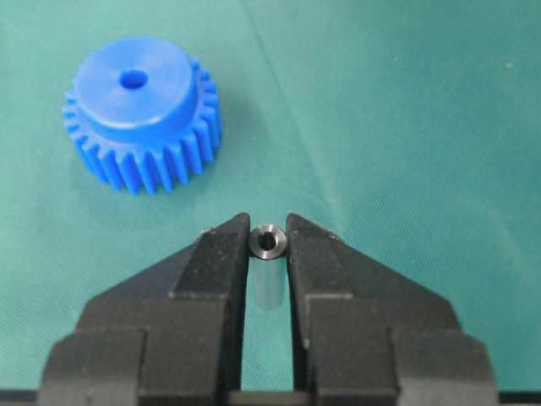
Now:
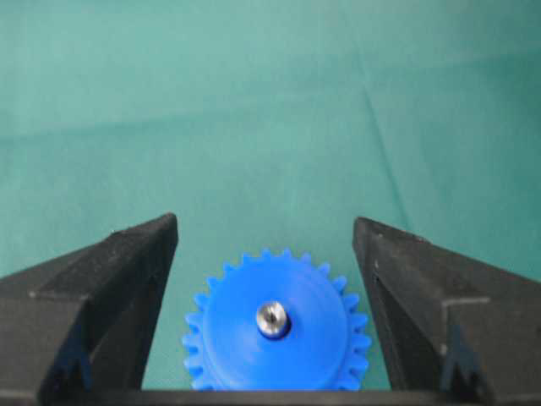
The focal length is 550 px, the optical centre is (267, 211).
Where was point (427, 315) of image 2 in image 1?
on the gripper
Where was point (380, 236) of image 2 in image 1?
on the gripper
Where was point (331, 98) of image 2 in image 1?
out of view
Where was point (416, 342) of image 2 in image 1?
on the gripper
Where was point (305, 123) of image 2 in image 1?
out of view
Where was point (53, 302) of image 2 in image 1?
on the gripper
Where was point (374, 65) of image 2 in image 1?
out of view
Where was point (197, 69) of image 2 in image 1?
out of view
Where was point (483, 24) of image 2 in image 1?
out of view
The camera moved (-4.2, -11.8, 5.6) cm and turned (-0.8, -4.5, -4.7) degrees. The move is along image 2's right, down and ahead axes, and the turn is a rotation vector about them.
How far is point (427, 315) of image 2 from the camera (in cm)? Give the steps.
In image 1: it moves with the camera, so can't triangulate
Depth by eye ≈ 10.5 cm
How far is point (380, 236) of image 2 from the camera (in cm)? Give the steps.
In image 1: it moves with the camera, so can't triangulate
Depth by eye ≈ 13.2 cm
